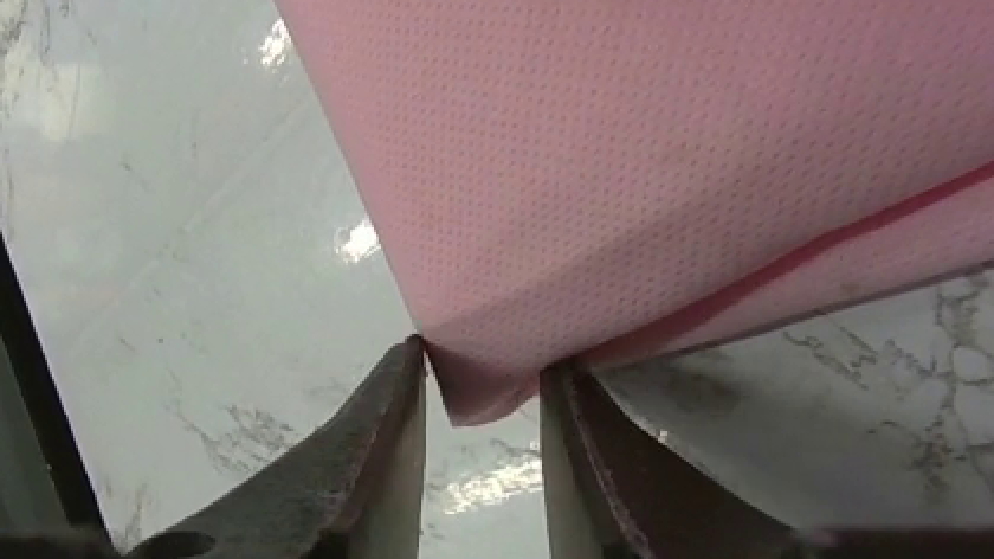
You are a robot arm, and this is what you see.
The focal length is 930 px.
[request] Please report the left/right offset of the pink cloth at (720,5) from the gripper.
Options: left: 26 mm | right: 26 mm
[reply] right: 26 mm
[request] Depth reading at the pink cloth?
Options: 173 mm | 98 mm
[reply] 98 mm
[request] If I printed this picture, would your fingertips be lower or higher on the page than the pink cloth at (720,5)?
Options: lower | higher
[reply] lower
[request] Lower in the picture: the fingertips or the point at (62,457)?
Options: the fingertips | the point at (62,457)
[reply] the point at (62,457)
